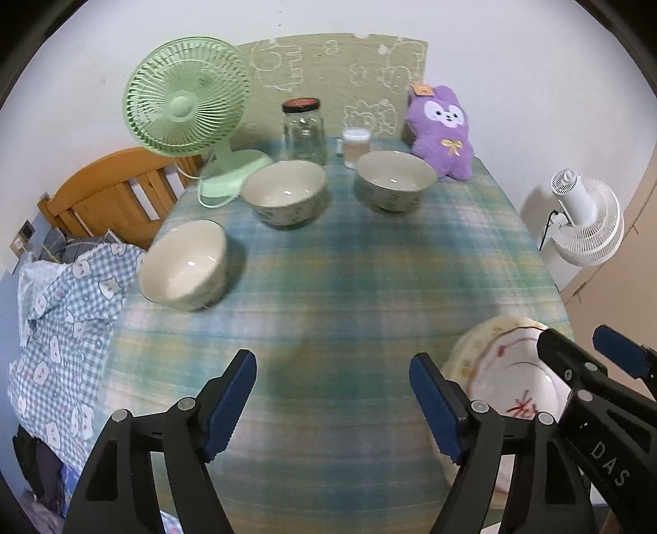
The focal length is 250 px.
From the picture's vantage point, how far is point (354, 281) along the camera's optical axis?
316mm

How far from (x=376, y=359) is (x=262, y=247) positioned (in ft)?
0.729

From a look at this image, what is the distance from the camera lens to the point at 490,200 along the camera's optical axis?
0.412 meters

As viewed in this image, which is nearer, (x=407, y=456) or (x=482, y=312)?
(x=407, y=456)

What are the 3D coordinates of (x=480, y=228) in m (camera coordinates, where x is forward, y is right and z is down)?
(0.366, 0.252, -0.099)

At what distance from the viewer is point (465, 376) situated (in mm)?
199

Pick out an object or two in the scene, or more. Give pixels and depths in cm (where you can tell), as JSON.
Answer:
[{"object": "blue checked cloth", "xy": [62, 311]}, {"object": "purple plush toy", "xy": [444, 130], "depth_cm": 38.6}, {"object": "small white cup", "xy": [357, 146], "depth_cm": 42.1}, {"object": "clear glass jar", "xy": [304, 130]}, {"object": "cream bowl", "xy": [183, 264], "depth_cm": 29.8}, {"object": "green fan", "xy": [186, 98], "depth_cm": 23.5}]

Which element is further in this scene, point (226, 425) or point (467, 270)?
point (467, 270)

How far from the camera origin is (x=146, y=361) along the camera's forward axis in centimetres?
25.9

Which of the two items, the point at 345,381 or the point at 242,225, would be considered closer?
the point at 345,381

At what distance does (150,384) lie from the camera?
9.51 inches

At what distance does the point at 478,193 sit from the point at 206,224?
48.6 cm

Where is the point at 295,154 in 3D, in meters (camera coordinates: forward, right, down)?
(0.435, -0.069, -0.255)

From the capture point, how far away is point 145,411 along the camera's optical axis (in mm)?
222

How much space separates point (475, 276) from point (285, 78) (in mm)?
538

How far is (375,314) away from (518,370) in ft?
0.598

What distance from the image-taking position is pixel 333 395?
0.240 m

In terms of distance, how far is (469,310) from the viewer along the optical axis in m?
0.284
